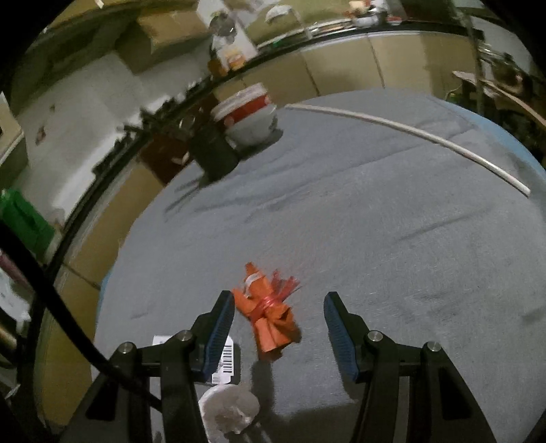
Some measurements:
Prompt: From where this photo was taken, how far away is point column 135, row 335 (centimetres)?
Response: 23 centimetres

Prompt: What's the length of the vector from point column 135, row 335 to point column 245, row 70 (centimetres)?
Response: 148 centimetres

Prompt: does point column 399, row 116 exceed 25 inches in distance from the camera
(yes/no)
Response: No

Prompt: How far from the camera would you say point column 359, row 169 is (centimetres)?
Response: 23 centimetres

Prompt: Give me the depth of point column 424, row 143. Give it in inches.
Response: 8 inches

